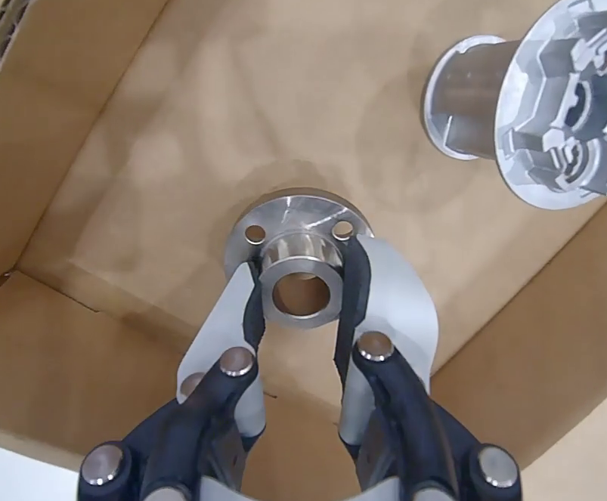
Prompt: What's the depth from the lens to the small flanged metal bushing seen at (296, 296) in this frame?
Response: 0.134 metres.

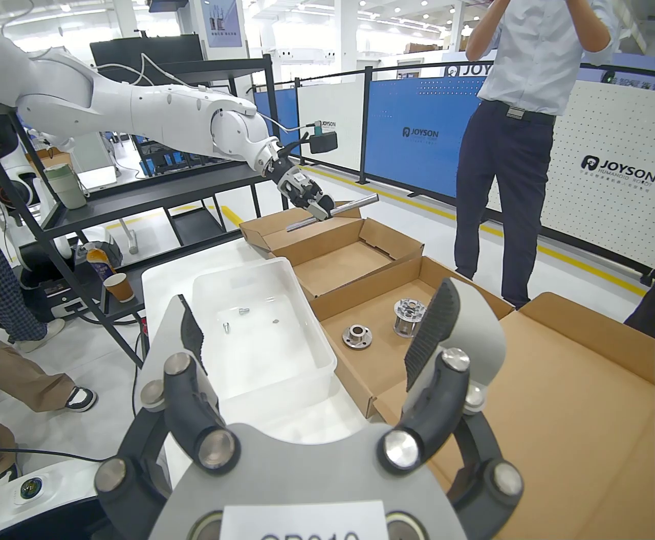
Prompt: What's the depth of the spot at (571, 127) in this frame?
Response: 1.340 metres.

